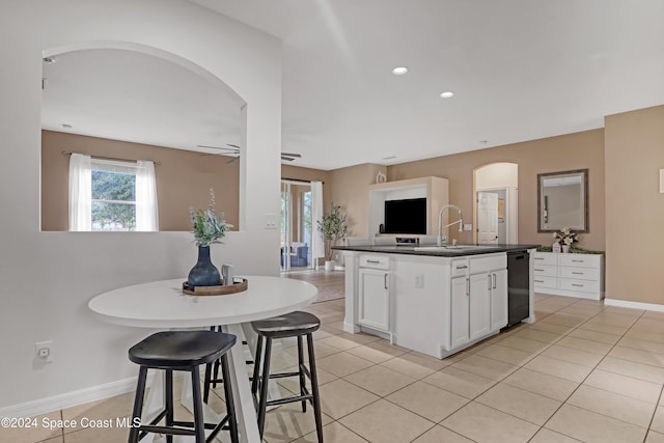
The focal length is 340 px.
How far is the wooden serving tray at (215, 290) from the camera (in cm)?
166.2
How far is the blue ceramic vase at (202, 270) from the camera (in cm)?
173.8
